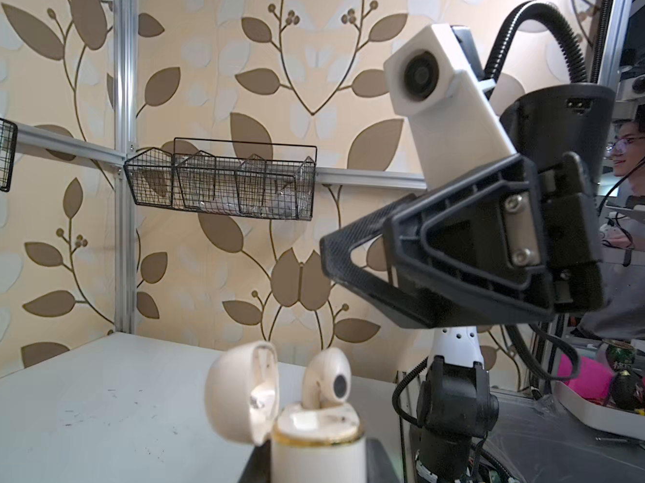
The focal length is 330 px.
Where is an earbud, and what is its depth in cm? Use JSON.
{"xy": [325, 384], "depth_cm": 7.6}
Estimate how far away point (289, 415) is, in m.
0.07
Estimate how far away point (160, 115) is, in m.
0.81
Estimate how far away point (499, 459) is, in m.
0.49
